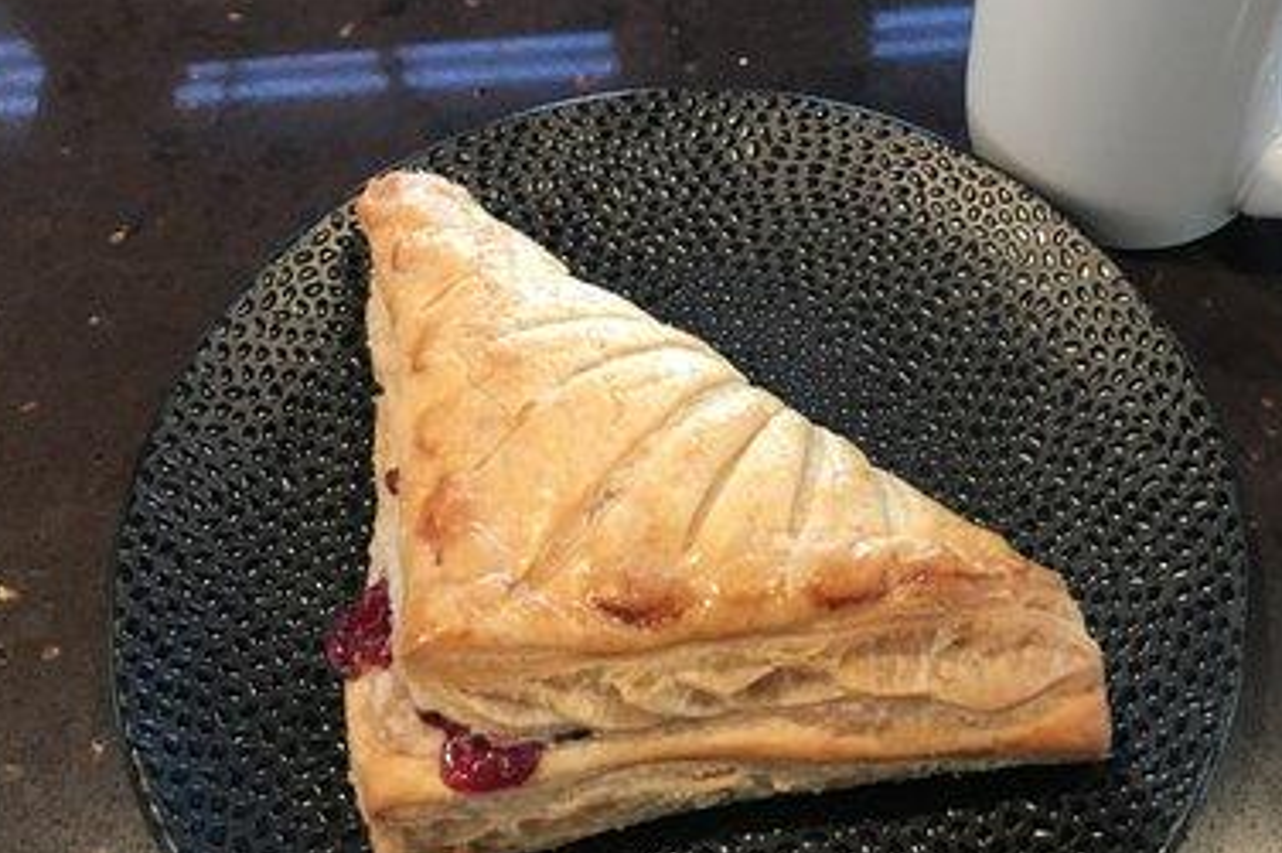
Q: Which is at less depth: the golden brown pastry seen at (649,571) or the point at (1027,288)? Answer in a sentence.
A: Of the golden brown pastry seen at (649,571) and the point at (1027,288), the lower depth value goes to the golden brown pastry seen at (649,571).
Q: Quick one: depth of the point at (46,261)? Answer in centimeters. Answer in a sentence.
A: In this image, the depth of the point at (46,261) is roughly 53.5 cm.
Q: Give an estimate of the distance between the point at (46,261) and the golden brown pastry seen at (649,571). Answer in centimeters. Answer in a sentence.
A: The distance of the point at (46,261) from the golden brown pastry seen at (649,571) is about 16.8 cm.
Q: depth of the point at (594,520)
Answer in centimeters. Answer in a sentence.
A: The camera is separated from the point at (594,520) by 44.2 cm.
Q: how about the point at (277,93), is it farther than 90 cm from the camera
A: No
